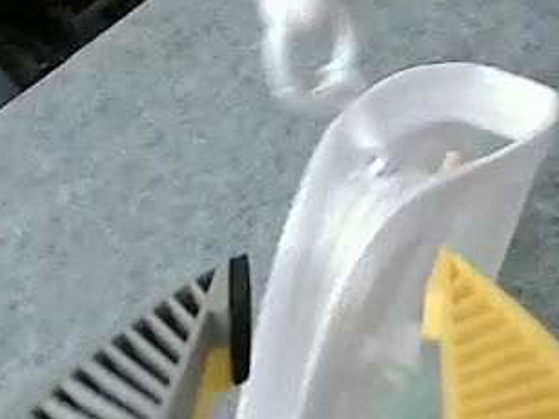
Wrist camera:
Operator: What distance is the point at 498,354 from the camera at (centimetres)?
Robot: 11.2 centimetres.
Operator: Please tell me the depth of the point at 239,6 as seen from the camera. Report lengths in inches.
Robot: 22.2 inches.
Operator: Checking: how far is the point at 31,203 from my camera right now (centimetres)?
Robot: 50.7 centimetres.
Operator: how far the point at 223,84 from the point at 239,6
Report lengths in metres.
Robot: 0.076 metres.
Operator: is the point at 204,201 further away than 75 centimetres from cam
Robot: No.
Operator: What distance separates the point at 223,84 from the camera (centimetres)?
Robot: 52.1 centimetres.
